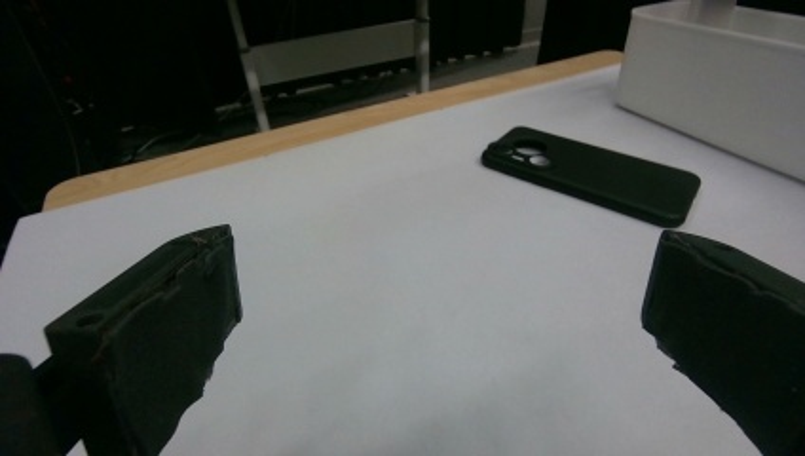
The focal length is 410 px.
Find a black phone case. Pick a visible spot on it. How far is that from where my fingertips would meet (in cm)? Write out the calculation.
Where the fingertips would meet: pixel (437, 256), depth ≈ 11.4 cm
Black phone case: pixel (638, 187), depth ≈ 31.7 cm
Ahead = object depth − fingertip depth = 31.7 − 11.4 = 20.3 cm
Right of the fingertips ≈ 17.3 cm
Down from the fingertips ≈ -4.0 cm
Straight-line distance = √(ahead² + right² + down²) = √(20.3² + 17.3² + (-4.0)²) = 27.0 cm
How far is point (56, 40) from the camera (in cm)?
146.9
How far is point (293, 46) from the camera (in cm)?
161.2
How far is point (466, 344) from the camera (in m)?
0.224
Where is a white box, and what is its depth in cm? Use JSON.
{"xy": [711, 76], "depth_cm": 35.8}
